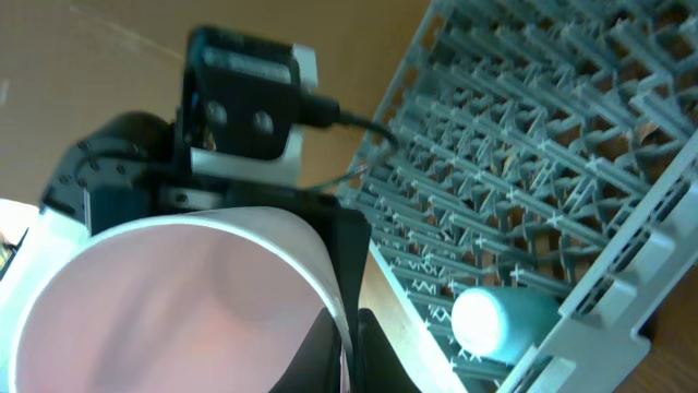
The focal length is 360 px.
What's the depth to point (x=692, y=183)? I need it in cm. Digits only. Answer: 23.0
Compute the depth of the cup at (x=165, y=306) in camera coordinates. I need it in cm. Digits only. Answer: 11.9
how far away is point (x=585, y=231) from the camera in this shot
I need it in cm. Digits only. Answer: 30.4
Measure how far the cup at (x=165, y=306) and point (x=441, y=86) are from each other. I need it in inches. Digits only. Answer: 23.9
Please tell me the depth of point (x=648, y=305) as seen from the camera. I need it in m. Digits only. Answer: 0.254
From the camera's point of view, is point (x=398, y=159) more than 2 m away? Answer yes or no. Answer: No
